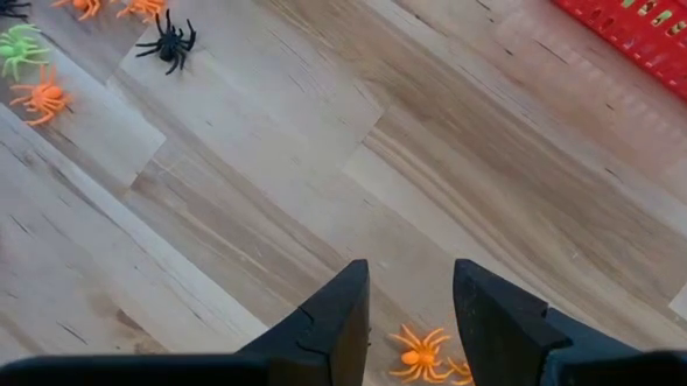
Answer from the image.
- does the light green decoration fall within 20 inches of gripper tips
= Yes
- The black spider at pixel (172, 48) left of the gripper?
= Yes
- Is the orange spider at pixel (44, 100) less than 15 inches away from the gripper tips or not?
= Yes
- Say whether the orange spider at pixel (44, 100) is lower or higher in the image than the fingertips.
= Higher
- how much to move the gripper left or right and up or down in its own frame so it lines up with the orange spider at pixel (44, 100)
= Left by 7.9 inches and up by 1.6 inches
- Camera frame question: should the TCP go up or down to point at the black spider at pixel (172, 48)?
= up
